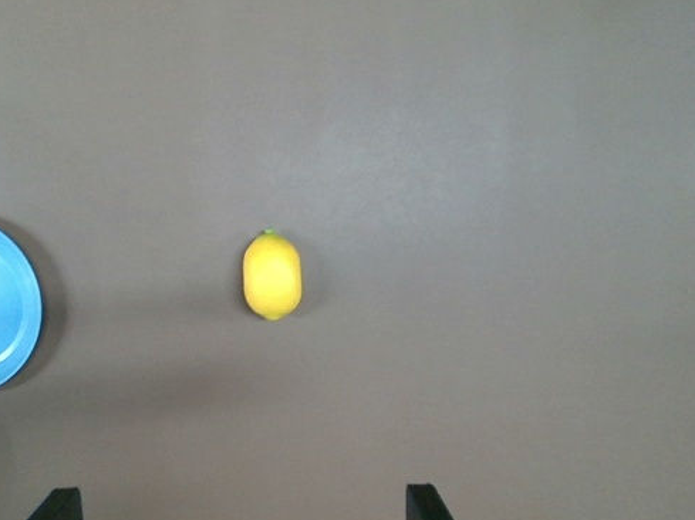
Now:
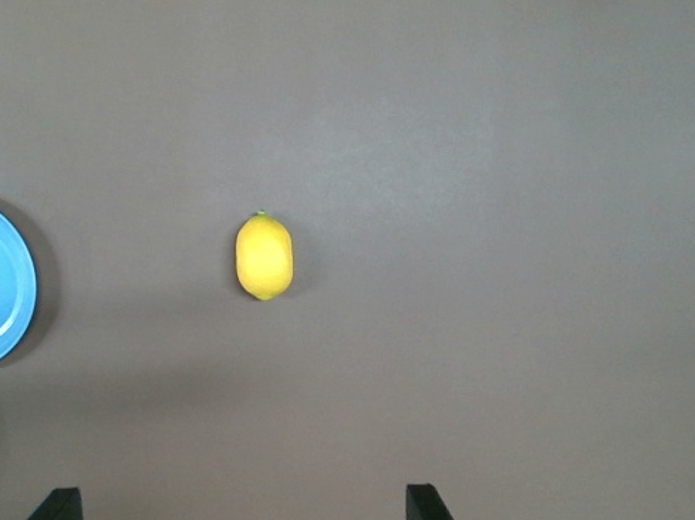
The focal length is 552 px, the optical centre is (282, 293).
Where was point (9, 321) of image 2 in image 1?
[14, 343]
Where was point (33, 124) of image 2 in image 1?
[37, 143]
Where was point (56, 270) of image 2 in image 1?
[61, 291]
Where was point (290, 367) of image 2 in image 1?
[300, 387]
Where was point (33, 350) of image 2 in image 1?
[39, 371]
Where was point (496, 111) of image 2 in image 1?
[509, 124]
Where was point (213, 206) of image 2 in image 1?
[220, 224]
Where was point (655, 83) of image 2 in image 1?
[674, 92]
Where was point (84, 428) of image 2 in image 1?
[91, 450]
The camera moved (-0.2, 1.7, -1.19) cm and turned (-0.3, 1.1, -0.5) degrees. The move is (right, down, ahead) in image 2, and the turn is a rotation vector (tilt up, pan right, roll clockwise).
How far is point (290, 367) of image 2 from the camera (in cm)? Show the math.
Match in image 1: (300, 387)
Lens distortion: small
With the camera's turn undone = (300, 387) rotated by (0.3, -1.1, 0.5) degrees = (289, 384)
Shift in y = 384 - 367 = 17 px
Pixels from centre = 384 - 293 = 91 px
Depth = (focal length · move down - pixels from centre · move ahead) / shift = (552 · 1.7 - 91 · (-1.19)) / 17 = (938.4 - (-108.29)) / 17 = 1046.69 / 17 = 61.6 cm
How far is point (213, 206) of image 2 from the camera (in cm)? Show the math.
Match in image 1: (220, 224)
Lens distortion: small
With the camera's turn undone = (220, 224) rotated by (0.3, -1.1, 0.5) degrees = (210, 220)
Shift in y = 220 - 206 = 14 px
Pixels from centre = 220 - 293 = -73 px
Depth = (focal length · move down - pixels from centre · move ahead) / shift = (552 · 1.7 - (-73) · (-1.19)) / 14 = (938.4 - 86.87) / 14 = 851.53 / 14 = 60.8 cm
